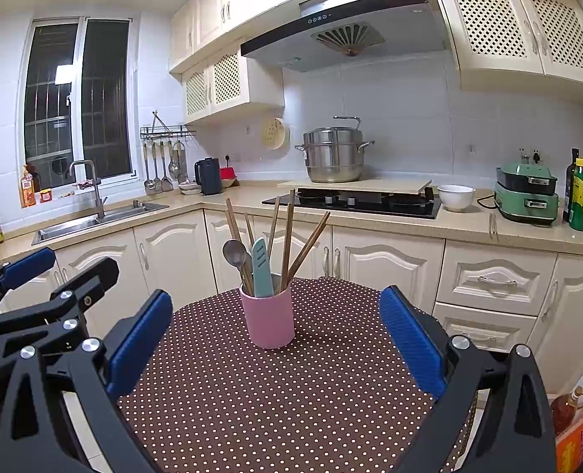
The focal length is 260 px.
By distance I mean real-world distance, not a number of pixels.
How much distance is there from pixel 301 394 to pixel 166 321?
0.932 ft

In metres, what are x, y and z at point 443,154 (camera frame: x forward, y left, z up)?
(1.070, -0.754, 0.385)

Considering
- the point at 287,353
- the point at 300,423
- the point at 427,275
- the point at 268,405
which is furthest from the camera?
the point at 427,275

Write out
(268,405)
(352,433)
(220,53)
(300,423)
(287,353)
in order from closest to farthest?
1. (352,433)
2. (300,423)
3. (268,405)
4. (287,353)
5. (220,53)

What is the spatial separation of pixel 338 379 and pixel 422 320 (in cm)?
30.1

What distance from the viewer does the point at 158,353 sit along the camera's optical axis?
381 millimetres

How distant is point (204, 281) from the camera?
58.70 inches

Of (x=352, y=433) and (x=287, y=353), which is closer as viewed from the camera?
(x=352, y=433)

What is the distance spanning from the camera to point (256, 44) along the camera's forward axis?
94.2 cm

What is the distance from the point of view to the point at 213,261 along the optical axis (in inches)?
58.79

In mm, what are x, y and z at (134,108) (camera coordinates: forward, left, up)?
(1442, 1122, 908)

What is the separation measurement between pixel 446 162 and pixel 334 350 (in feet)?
3.64

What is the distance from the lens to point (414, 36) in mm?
796

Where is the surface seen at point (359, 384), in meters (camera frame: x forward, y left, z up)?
(0.316, -0.098, -0.212)

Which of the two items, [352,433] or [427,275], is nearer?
[352,433]

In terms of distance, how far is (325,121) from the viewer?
141.1 centimetres

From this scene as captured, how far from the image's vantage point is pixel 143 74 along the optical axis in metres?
1.39

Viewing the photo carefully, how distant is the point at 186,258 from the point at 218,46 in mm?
1331

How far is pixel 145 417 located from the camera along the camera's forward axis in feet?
0.81

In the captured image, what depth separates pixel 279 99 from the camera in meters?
1.49

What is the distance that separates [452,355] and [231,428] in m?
0.30

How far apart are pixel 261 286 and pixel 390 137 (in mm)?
1167
